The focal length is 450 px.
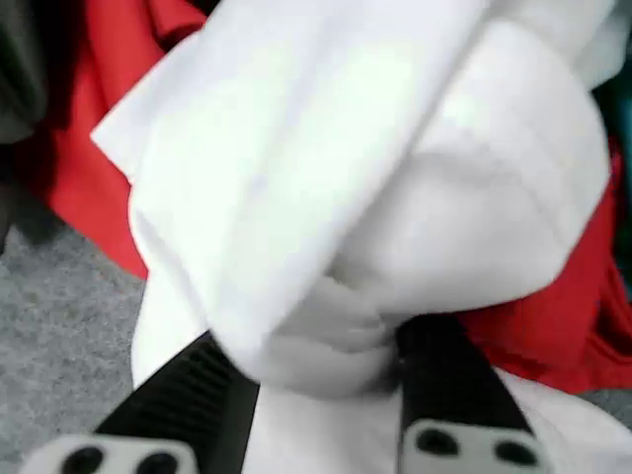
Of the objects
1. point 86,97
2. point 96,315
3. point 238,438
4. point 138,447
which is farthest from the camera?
point 96,315

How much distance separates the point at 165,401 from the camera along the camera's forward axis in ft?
0.288

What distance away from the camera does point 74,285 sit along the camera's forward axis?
149mm

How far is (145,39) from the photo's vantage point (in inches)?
4.91

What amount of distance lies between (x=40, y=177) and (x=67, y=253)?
25 mm

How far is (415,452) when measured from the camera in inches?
2.77

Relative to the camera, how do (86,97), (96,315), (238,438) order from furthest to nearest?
(96,315) → (86,97) → (238,438)

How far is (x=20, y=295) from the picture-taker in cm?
15.2

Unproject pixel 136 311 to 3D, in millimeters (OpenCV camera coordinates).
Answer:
(-56, 27, 150)

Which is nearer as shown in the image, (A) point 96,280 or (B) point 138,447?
(B) point 138,447

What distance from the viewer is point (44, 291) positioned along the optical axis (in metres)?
0.151

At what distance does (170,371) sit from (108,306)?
67 millimetres

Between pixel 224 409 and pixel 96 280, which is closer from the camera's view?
pixel 224 409

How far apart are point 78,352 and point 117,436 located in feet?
0.304

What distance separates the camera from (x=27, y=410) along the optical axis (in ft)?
0.541

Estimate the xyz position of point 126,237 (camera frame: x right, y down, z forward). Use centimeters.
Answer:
(-5.5, 0.2, 14.0)

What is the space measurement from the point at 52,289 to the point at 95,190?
1.55 inches

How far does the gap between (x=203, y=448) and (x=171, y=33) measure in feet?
0.346

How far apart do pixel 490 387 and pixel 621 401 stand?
0.098 m

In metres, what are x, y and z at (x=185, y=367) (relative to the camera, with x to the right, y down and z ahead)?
(-0.026, 0.029, 0.097)

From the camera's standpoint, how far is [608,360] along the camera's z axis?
0.136 metres

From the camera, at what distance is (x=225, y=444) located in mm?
85

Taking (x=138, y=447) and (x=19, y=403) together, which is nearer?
(x=138, y=447)
